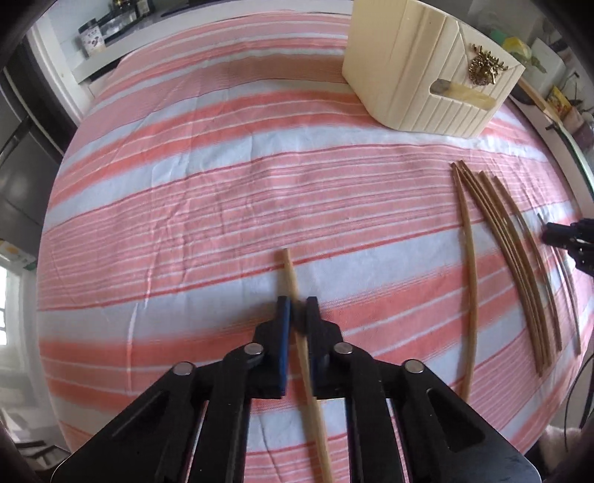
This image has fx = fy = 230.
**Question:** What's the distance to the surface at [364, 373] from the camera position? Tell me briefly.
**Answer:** 65 mm or so.

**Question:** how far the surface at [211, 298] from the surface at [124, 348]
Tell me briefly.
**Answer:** Roughly 74 mm in a straight line.

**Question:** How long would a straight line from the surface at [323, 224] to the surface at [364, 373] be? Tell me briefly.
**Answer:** It comes to 92 mm.

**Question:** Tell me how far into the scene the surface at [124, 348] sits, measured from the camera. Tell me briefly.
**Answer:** It's roughly 105 mm from the lens.

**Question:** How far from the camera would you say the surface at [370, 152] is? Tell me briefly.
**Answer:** 160 mm, roughly.

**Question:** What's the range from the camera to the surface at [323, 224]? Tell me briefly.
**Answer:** The surface at [323, 224] sits about 138 mm away.

